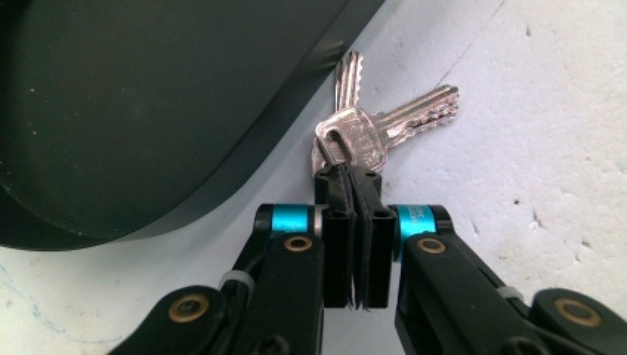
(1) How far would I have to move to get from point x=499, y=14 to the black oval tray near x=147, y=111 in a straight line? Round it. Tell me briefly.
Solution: A string stretched from point x=499, y=14 to the black oval tray near x=147, y=111 would measure 14 centimetres.
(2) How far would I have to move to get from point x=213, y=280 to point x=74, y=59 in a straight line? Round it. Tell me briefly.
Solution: A string stretched from point x=213, y=280 to point x=74, y=59 would measure 11 centimetres.
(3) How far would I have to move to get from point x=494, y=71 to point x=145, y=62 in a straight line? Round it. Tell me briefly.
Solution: A string stretched from point x=494, y=71 to point x=145, y=62 would measure 14 centimetres.
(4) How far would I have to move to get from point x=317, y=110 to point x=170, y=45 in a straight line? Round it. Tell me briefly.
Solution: A string stretched from point x=317, y=110 to point x=170, y=45 would measure 7 centimetres.
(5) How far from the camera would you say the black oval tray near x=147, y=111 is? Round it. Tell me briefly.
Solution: Looking through the camera, the black oval tray near x=147, y=111 is about 13 centimetres away.
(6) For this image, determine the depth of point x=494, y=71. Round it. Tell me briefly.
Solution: Point x=494, y=71 appears at a camera distance of 12 centimetres.
